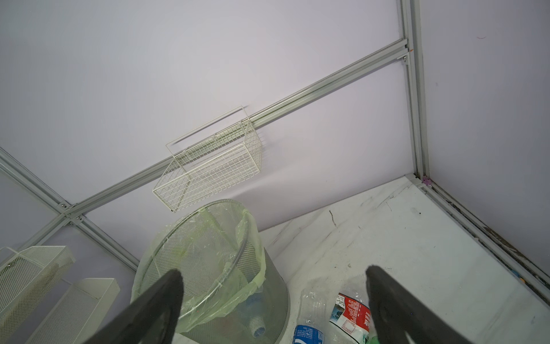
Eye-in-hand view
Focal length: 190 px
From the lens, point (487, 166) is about 424 mm away.
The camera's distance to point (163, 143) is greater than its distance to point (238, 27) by 137 mm.
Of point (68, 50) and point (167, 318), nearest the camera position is point (167, 318).
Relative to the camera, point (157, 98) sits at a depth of 527 mm.
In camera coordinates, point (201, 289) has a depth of 521 mm.
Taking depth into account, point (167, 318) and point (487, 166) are 627 mm apart.
